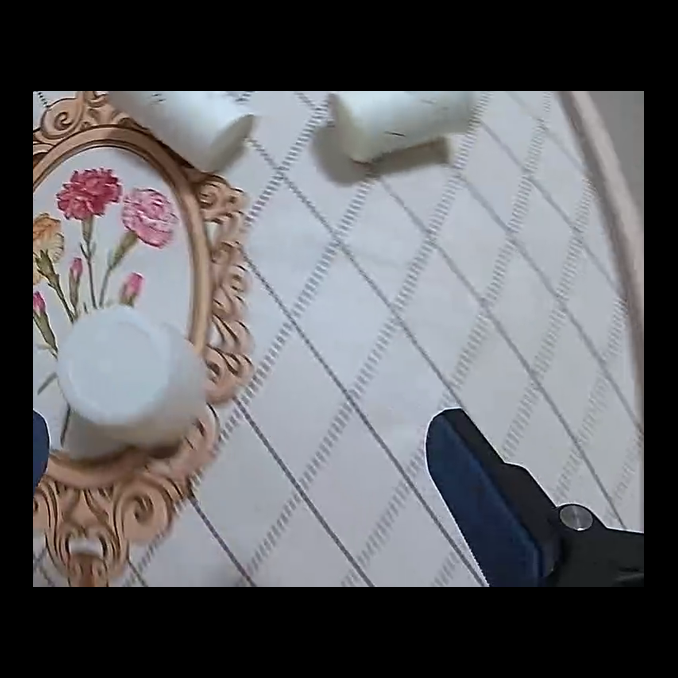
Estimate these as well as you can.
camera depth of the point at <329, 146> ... 34.4 centimetres.
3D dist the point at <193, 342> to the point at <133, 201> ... 11.4 centimetres.
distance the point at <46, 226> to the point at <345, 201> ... 21.7 centimetres.
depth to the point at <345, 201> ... 33.2 centimetres.
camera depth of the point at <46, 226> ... 29.9 centimetres.
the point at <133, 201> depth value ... 31.1 centimetres.
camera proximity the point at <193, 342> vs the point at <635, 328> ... The point at <193, 342>.
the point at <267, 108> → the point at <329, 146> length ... 6.0 centimetres.
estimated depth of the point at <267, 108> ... 34.7 centimetres.
